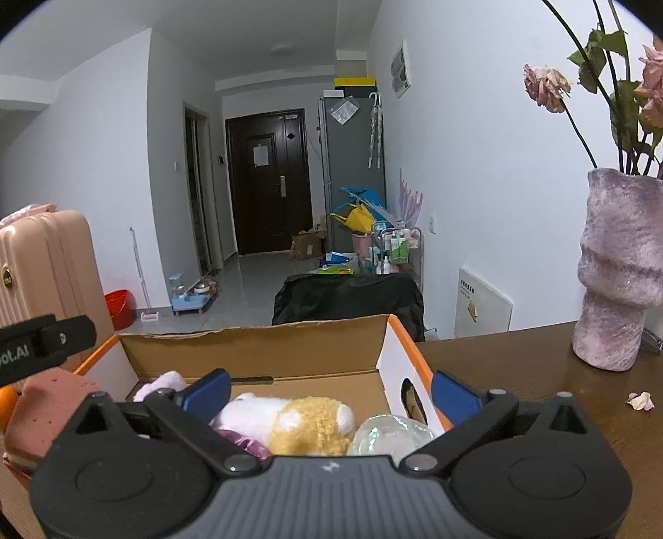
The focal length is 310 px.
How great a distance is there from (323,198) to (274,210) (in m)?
0.750

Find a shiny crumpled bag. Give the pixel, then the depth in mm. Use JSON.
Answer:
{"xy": [387, 433], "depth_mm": 174}

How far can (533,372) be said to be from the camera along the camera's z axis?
302 mm

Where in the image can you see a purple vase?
[617, 273]

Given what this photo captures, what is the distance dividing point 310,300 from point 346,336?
75.5cm

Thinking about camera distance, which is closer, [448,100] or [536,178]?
[536,178]

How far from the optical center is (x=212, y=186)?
3.496 m

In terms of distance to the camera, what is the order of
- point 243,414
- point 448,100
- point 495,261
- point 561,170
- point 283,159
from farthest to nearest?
point 283,159, point 448,100, point 495,261, point 561,170, point 243,414

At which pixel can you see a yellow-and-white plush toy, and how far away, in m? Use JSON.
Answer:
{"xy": [298, 423], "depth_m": 0.196}

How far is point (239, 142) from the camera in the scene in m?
4.032

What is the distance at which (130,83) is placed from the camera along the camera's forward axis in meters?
1.734

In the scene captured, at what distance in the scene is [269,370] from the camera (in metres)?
0.336

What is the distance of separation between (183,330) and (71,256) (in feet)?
7.182

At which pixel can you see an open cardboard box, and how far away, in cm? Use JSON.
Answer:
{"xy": [257, 346], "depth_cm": 32.4}

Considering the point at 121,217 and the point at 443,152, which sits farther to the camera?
the point at 121,217

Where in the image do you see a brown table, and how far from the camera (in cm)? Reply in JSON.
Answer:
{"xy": [538, 373], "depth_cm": 29.9}

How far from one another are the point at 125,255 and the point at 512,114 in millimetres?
2901

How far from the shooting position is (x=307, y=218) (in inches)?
178.44

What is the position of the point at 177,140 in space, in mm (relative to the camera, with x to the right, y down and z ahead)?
(-1582, -1626, 2555)

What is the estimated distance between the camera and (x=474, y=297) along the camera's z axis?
113.4 cm

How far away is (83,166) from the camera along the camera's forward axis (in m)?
1.944

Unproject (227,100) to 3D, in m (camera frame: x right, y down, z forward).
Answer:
(-1.576, -2.979, 3.721)
